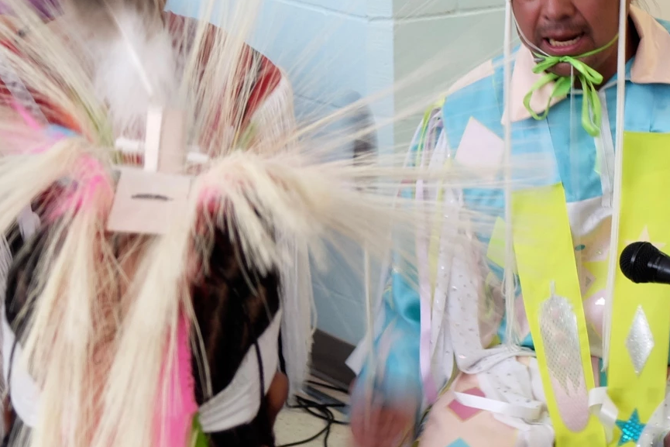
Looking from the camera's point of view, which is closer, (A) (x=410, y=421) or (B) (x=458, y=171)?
(B) (x=458, y=171)

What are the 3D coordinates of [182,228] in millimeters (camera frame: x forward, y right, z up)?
(901, -99, -3)

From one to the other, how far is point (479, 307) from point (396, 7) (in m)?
1.17

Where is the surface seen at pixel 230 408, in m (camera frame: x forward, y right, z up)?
(0.96, -0.07, -0.13)

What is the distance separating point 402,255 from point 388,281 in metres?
1.23

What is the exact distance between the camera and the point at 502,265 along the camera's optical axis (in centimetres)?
213

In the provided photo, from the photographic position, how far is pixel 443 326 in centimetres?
217

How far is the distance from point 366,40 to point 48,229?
2345 millimetres

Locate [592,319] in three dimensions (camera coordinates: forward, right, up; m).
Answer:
(2.11, 0.39, -0.15)

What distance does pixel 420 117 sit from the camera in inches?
80.7

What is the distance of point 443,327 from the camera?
85.4 inches

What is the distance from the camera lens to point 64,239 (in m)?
0.91

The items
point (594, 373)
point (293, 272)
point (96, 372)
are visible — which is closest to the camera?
point (96, 372)

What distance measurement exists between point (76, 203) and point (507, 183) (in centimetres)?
30

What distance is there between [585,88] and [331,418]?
1.53 metres

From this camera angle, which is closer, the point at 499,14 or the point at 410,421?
the point at 410,421

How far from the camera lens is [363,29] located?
127 inches

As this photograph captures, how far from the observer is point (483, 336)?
7.15 ft

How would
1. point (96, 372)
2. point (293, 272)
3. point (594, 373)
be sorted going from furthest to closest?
point (594, 373) → point (293, 272) → point (96, 372)

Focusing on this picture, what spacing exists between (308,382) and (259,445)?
8.33 ft

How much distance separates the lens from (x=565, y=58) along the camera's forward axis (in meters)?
2.09

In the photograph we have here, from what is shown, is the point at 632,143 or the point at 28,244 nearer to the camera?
the point at 28,244

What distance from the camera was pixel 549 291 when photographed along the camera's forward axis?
2.10 m
